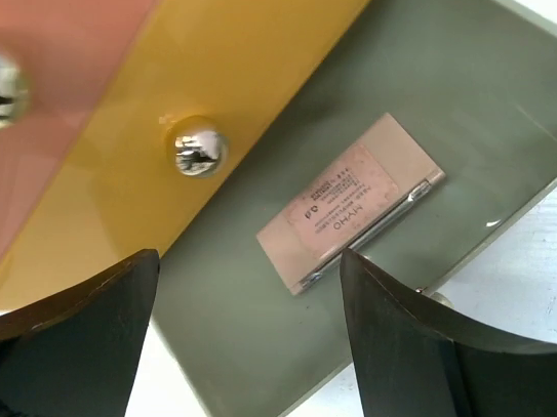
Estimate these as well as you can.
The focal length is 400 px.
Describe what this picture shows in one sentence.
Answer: A gripper's two dark fingers are spread above an open greyish-green drawer holding a small pinkish box, beside yellow and pink drawer fronts with shiny round knobs.
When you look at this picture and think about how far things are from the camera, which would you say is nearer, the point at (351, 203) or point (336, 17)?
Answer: Point (336, 17), I think.
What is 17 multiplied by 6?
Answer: 102
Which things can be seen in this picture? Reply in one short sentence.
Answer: Yellow and pink drawer fronts with shiny knobs, a greyish-green open drawer, a small pinkish box with printed text, a white surface and two dark gripper fingers.
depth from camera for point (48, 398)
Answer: Approximately 7.4 cm.
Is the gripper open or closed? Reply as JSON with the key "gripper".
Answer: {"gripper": "open"}
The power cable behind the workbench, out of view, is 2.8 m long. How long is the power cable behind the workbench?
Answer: 2.8 m
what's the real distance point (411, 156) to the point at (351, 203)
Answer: About 3.9 cm.
